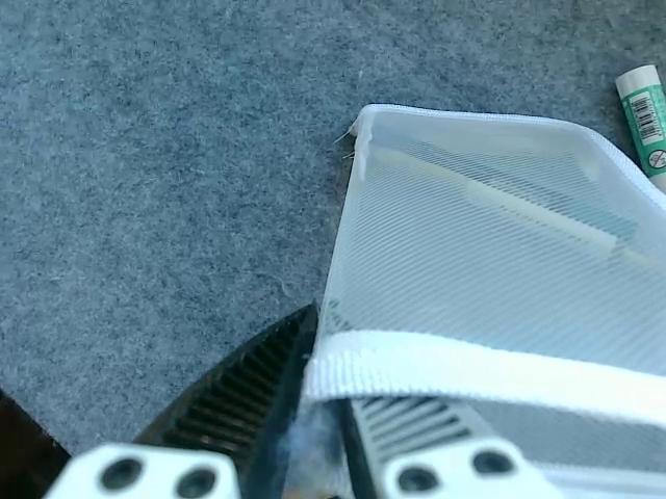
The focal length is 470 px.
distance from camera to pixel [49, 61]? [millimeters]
Looks like 281 mm.
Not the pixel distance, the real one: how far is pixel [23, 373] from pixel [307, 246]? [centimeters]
About 17.1 cm.
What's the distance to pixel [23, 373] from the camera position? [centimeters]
Looks like 25.8 cm.
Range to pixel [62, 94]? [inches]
I'd say 10.9 in.
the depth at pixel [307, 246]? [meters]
0.266 m or so.
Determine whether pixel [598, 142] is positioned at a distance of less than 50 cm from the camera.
yep
